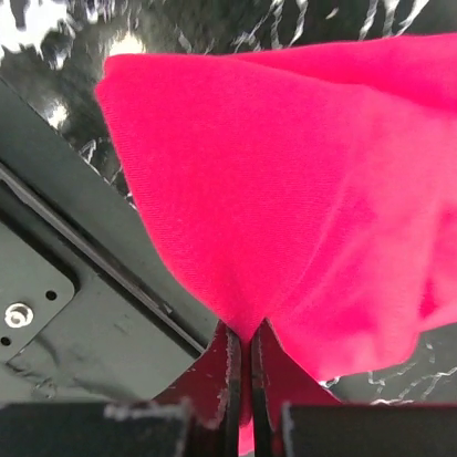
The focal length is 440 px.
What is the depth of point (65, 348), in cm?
26.1
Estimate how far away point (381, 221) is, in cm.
23.6
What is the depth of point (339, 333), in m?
0.253
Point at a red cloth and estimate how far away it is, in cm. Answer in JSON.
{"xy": [374, 193], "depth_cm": 22.8}
